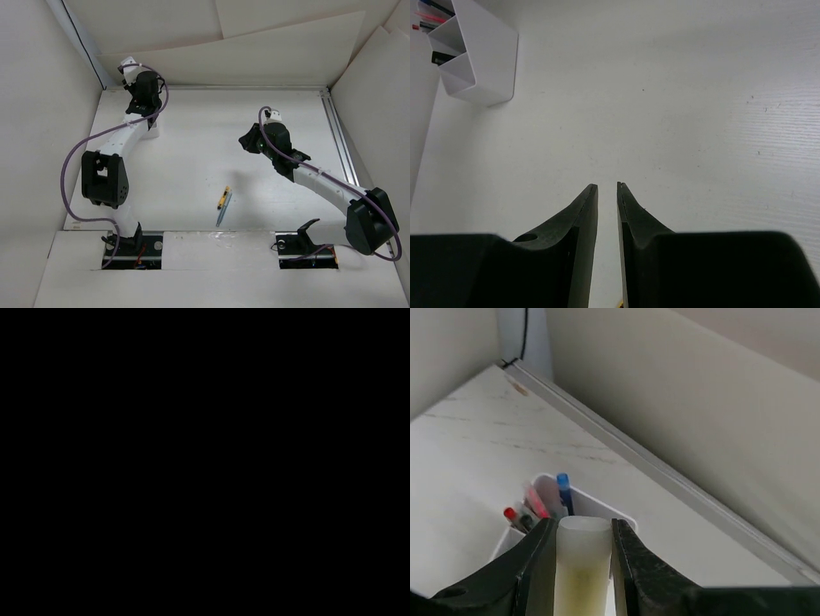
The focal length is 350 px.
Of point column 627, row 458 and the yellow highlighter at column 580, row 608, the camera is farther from point column 627, row 458.
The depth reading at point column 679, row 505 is 46 cm.
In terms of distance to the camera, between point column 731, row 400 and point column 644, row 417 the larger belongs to point column 644, row 417.
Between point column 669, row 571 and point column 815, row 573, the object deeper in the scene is point column 815, row 573.
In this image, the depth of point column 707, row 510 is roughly 48 cm.
